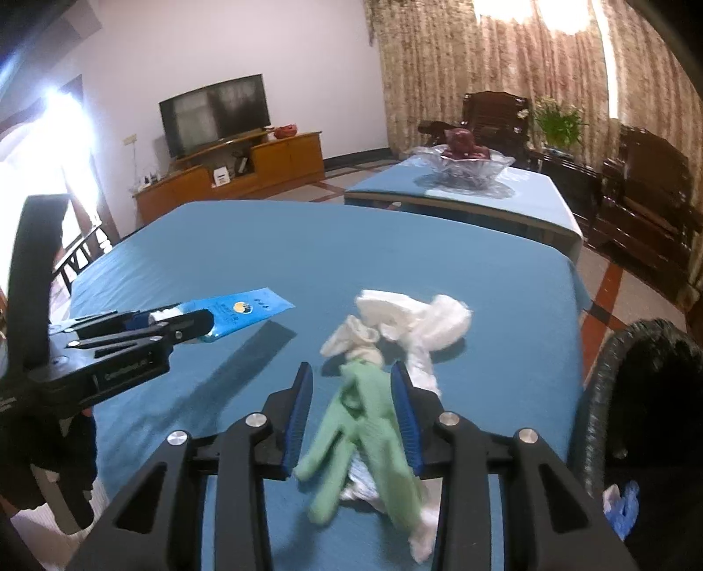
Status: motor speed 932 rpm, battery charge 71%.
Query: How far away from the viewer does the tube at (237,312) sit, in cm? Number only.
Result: 21.7
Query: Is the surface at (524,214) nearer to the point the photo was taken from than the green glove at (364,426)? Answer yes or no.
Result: no
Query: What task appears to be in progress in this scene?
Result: Clearing items off a table
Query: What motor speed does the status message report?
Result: The reported motor speed is 932 rpm.
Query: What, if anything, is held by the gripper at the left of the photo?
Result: A blue tube or packet
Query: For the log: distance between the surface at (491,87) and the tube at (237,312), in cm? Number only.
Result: 307.7
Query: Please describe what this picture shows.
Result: Robot grippers are positioned over a table with a blue covering that holds a green glove and crumpled white material, with a lined bin at the right and a living room with a television and wooden chairs in the background.
